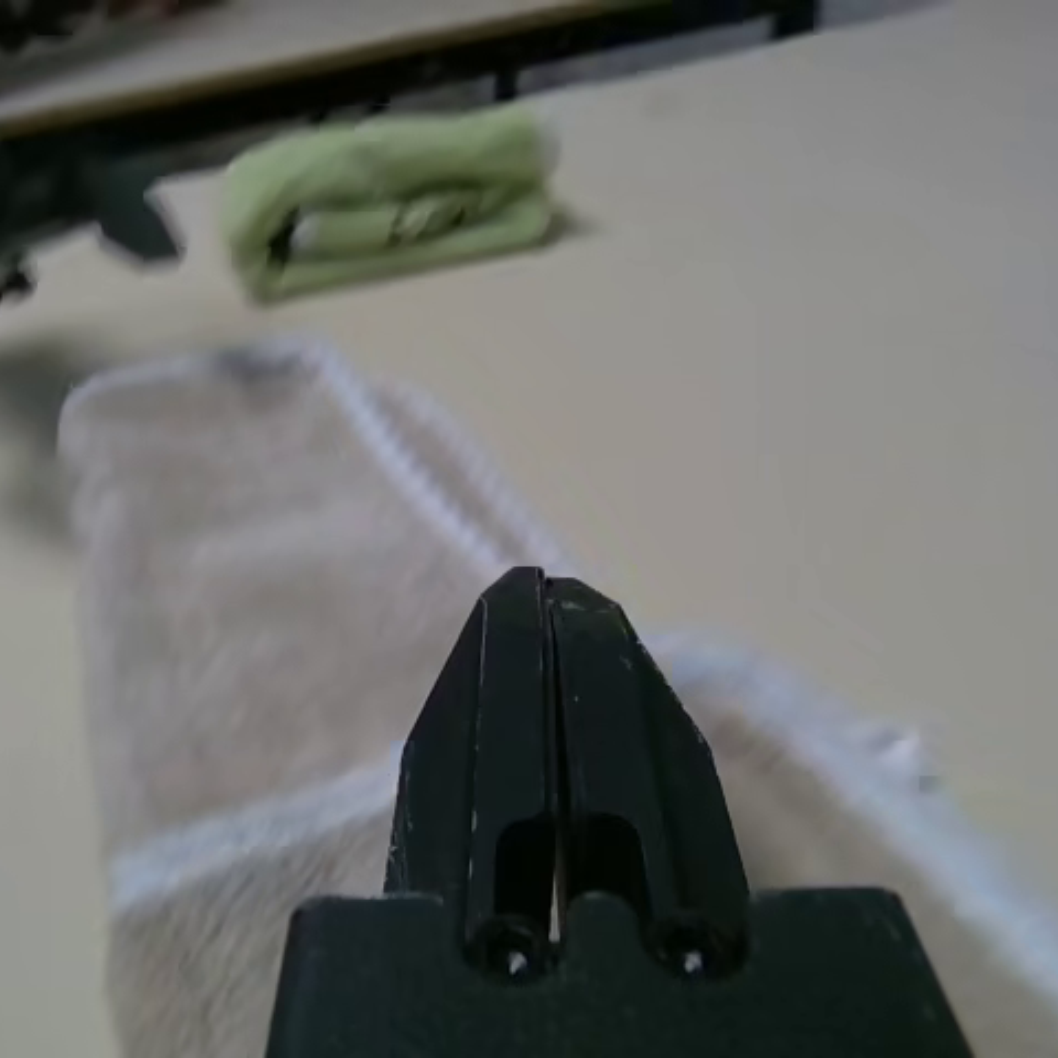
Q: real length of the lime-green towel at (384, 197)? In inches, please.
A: 6.5 in
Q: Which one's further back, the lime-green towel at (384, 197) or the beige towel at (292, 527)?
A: the lime-green towel
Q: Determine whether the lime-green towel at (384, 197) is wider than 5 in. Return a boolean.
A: false
